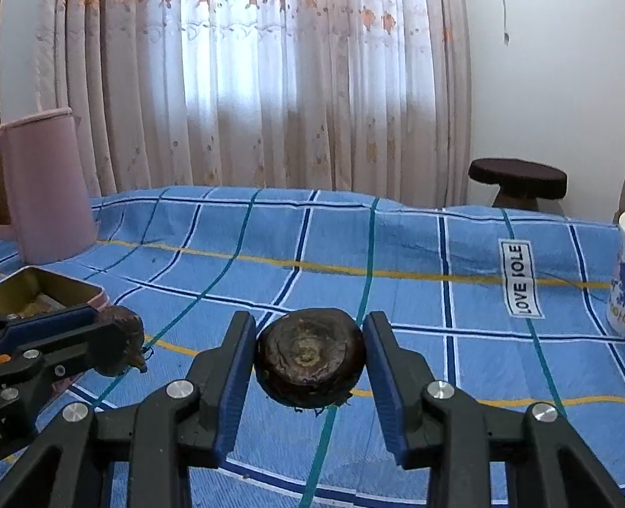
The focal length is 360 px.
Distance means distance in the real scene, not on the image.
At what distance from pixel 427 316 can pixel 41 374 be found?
0.281 meters

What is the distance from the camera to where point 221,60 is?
1.143 metres

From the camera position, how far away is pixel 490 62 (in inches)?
77.77

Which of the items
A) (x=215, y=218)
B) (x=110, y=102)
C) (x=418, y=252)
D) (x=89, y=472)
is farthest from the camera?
(x=110, y=102)

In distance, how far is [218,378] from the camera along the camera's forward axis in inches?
3.34

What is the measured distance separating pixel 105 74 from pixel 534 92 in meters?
2.389

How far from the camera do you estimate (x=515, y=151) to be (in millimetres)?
2089

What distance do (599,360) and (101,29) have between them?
132.6 centimetres

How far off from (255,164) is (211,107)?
0.280 m

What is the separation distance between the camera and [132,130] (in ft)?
3.212

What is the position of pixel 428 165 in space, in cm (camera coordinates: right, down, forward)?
(69.6, -52.0, 200.4)

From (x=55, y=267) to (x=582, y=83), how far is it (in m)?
2.610

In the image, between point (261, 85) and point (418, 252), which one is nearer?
point (418, 252)

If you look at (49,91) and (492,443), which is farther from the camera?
(49,91)

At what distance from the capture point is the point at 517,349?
0.244 meters

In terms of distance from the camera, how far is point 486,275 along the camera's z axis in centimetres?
32.7

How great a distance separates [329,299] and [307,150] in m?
1.205

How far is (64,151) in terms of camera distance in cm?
40.2

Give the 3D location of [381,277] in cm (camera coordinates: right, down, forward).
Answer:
(7.0, 2.4, 35.7)

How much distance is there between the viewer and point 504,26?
1.794 meters

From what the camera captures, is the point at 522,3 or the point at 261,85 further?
the point at 522,3

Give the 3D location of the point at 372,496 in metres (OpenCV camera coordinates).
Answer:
(0.031, 0.124, 0.151)

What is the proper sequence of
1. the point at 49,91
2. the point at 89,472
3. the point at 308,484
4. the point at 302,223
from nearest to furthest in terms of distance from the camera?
1. the point at 89,472
2. the point at 308,484
3. the point at 302,223
4. the point at 49,91
